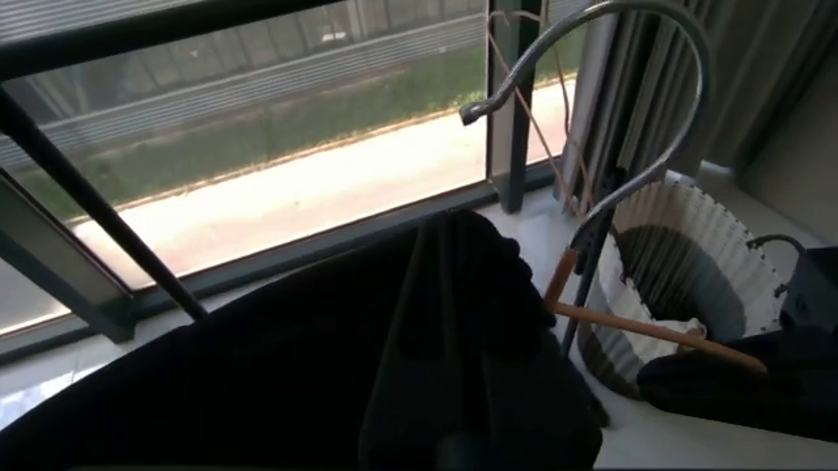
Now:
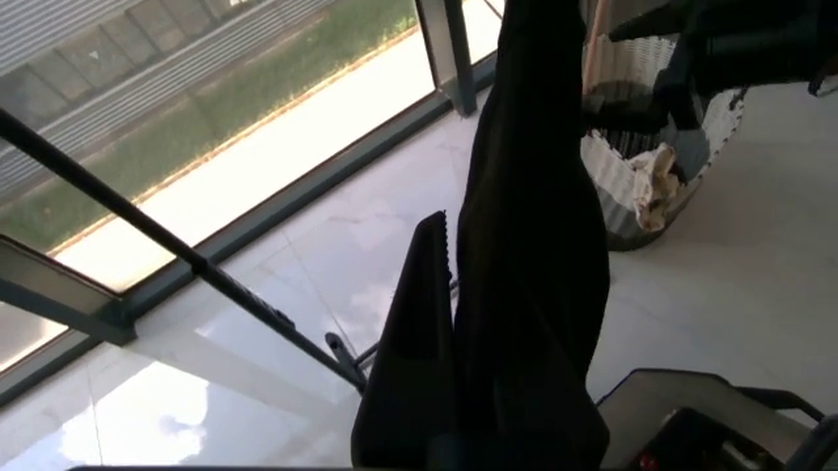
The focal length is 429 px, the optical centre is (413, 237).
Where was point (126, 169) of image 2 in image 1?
[184, 158]
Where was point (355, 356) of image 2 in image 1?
hidden
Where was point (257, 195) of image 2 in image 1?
[295, 211]
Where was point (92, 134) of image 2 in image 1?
[166, 119]
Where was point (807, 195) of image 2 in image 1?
out of view
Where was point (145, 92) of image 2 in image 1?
[225, 96]
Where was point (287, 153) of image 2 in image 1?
[335, 181]
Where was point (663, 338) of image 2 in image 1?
out of view
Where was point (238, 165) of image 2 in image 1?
[287, 180]
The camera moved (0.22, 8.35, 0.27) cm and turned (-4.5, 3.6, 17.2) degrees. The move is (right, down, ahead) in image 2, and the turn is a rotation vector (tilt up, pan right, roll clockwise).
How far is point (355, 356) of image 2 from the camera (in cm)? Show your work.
In image 1: hidden, so can't triangulate
Estimated depth ≈ 126.1 cm
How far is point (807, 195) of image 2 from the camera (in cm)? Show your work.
In image 1: out of view, so can't triangulate
Estimated depth ≈ 127.2 cm
